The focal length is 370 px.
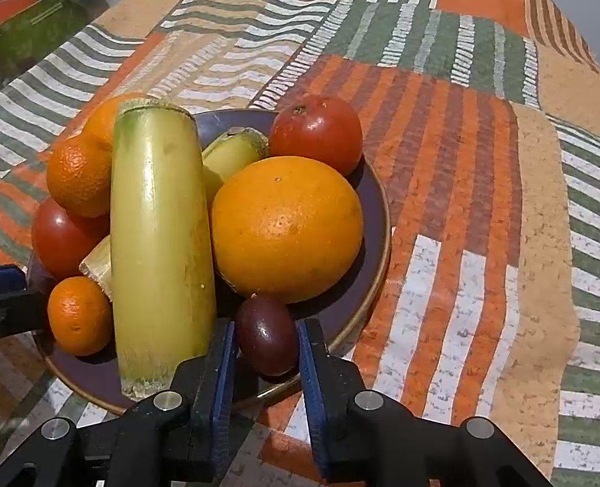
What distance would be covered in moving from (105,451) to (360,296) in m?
0.107

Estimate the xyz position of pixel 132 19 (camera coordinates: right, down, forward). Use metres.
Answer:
(-0.206, -0.288, 0.369)

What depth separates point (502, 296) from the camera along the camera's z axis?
150mm

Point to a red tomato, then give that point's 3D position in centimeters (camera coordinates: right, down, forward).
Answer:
[319, 131], at (0.9, -5.1, 16.3)

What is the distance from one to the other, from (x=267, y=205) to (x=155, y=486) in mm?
101

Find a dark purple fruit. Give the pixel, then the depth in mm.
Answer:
(268, 333), 114 mm

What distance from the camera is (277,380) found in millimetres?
125

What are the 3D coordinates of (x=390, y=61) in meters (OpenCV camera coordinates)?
(0.084, -0.160, 0.291)

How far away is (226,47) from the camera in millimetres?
322

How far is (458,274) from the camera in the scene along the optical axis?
15.9 cm

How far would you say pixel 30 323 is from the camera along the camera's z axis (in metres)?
0.127

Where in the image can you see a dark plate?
[369, 229]

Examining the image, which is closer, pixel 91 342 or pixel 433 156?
pixel 91 342

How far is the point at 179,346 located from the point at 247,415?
0.134ft

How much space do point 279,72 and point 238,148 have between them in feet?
0.472

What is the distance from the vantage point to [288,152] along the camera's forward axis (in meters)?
0.168

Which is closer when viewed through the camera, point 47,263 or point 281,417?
point 281,417

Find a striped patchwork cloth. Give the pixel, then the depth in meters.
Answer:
(512, 205), 0.181 meters

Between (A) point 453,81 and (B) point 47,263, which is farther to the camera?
(A) point 453,81

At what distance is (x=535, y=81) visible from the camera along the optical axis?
10.73 inches

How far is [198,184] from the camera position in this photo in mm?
130
